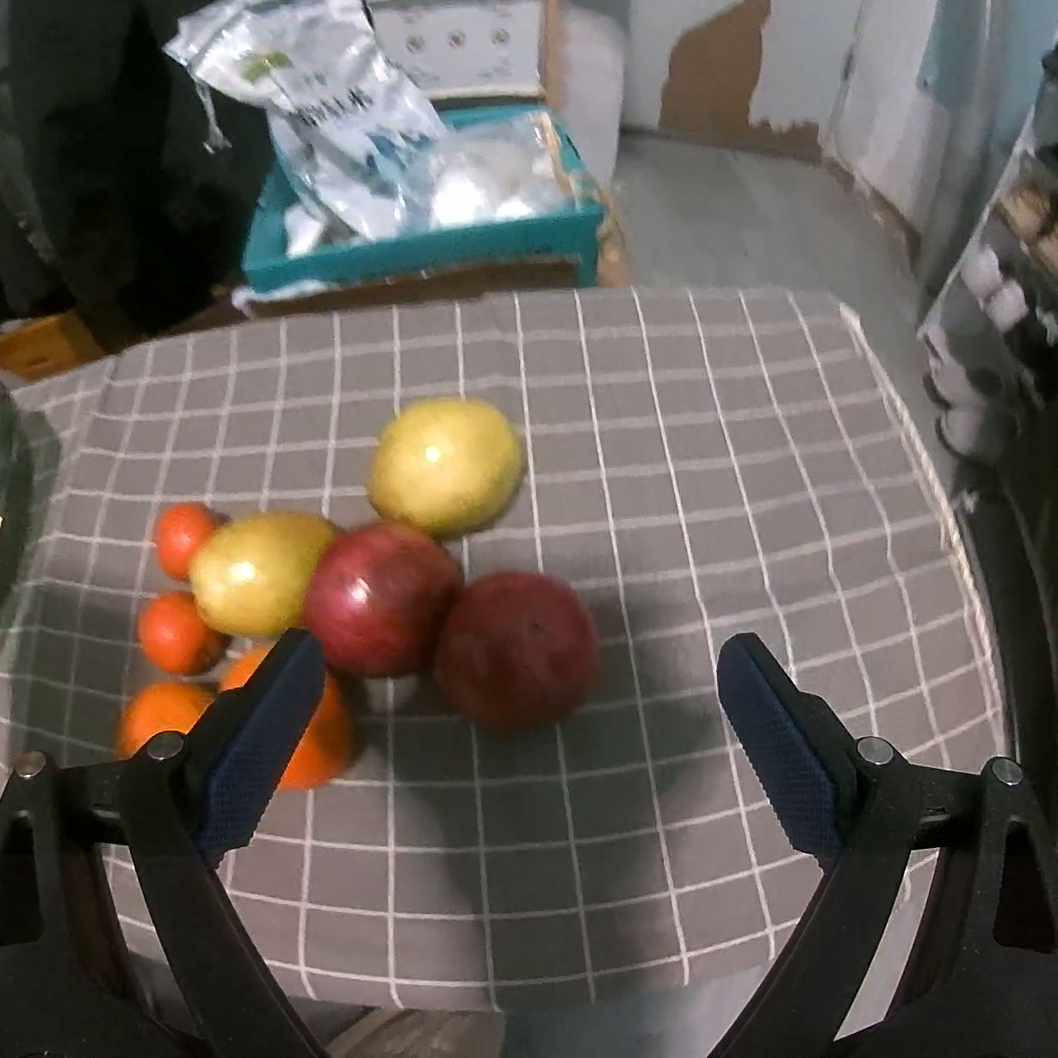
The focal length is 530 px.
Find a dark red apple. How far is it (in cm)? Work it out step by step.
Position in the image: (516, 659)
Edges: (436, 652), (597, 652)
Size in the image = 597 − 436 = 161 px
True size ≈ 6.6 cm
Distance from the camera = focal length × true size ÷ size in the image = 530 × 6.6 ÷ 161 = 21.7 cm
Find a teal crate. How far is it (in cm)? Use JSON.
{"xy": [569, 236], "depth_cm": 46.0}
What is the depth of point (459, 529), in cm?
26.3
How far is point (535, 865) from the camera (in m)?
0.191
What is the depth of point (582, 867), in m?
0.190
